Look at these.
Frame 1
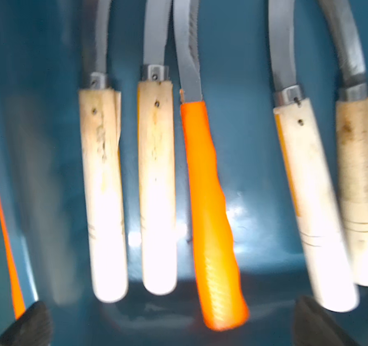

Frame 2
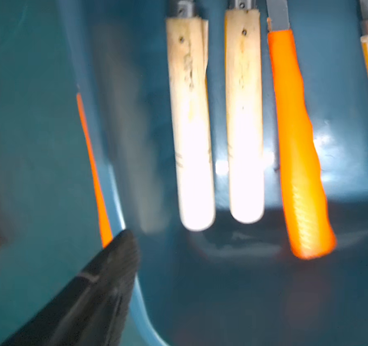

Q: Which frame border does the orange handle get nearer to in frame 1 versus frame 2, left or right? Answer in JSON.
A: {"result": "left"}
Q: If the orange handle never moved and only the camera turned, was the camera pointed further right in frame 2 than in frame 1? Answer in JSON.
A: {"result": "no"}
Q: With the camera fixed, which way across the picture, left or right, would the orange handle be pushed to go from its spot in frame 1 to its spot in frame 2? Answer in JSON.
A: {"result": "right"}
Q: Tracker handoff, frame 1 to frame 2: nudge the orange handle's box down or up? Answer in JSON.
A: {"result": "up"}
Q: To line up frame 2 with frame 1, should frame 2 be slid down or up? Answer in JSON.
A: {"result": "down"}
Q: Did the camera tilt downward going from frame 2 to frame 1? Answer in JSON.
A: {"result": "no"}
